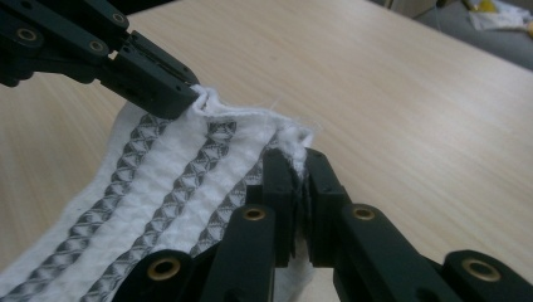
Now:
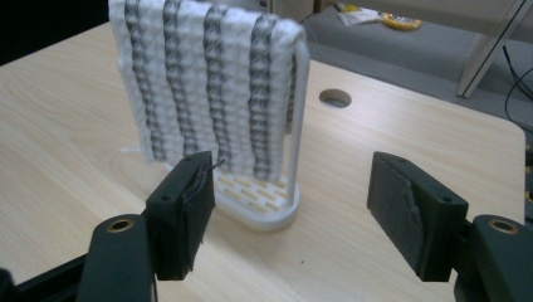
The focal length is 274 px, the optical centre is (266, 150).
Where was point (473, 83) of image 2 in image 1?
out of view
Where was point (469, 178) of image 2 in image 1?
out of view
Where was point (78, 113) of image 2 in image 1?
hidden
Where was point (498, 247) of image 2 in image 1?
on the gripper
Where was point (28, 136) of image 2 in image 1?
hidden
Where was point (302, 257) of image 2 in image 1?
out of view
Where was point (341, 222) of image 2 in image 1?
out of view
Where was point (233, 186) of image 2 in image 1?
out of view
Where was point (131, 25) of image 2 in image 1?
out of view
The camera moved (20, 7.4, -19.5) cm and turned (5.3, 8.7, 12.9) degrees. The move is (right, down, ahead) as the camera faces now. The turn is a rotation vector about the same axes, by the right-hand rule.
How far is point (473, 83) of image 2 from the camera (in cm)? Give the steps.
Match in image 1: out of view, so can't triangulate
Depth ≈ 137.4 cm
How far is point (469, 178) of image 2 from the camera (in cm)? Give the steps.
Match in image 1: out of view, so can't triangulate
Depth ≈ 32.1 cm
